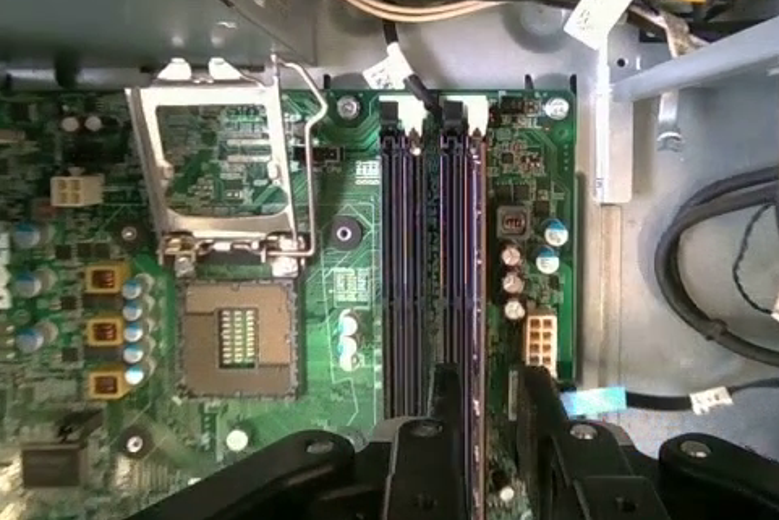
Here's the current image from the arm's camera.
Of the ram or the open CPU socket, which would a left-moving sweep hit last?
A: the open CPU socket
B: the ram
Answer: A
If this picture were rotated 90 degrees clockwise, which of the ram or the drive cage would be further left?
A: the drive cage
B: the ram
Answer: B
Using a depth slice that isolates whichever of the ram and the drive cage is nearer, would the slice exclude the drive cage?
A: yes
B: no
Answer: B
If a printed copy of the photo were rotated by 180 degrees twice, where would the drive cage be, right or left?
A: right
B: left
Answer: A
